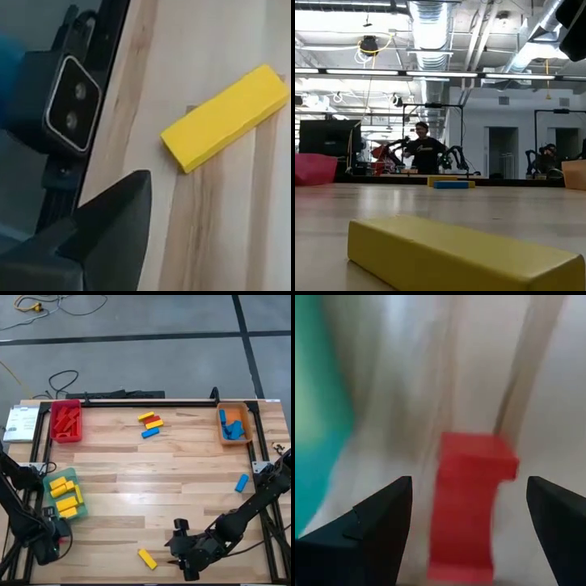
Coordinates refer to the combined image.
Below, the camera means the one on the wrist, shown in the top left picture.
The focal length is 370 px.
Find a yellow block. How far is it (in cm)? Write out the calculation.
Position in the image: (224, 118)
Endpoints: (171, 154), (280, 78)
Size in pixels = √((280 - 171)² + (154 - 78)²) = 133 px
Real size ≈ 7.6 cm
Distance = focal length × real size / size in pixels = 370 × 7.6 / 133 = 21.1 cm
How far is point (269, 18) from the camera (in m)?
0.249
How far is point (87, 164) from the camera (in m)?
0.222
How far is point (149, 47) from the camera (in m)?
0.251
